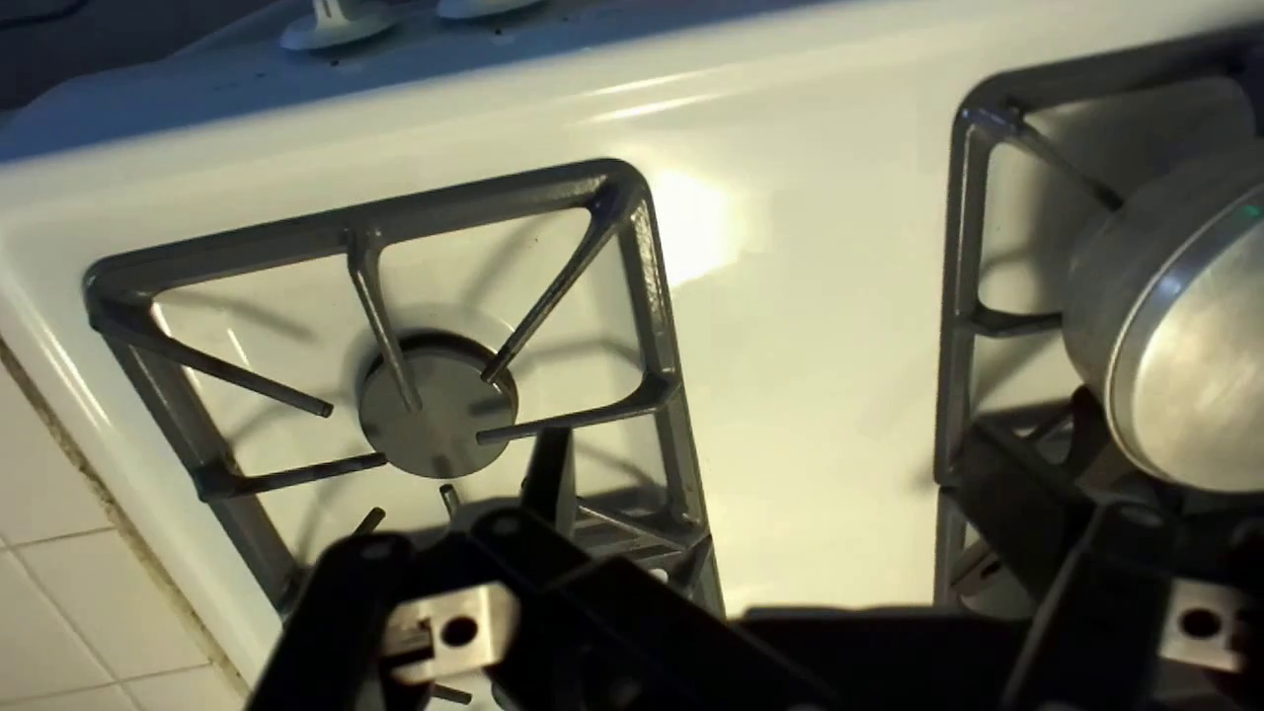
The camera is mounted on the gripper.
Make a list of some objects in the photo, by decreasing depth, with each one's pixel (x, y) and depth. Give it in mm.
- white gas stove: [275, 298], 356 mm
- gray metal burner grate: [121, 290], 331 mm
- silver metal pot: [1163, 314], 289 mm
- gray metal burner grate: [992, 459], 146 mm

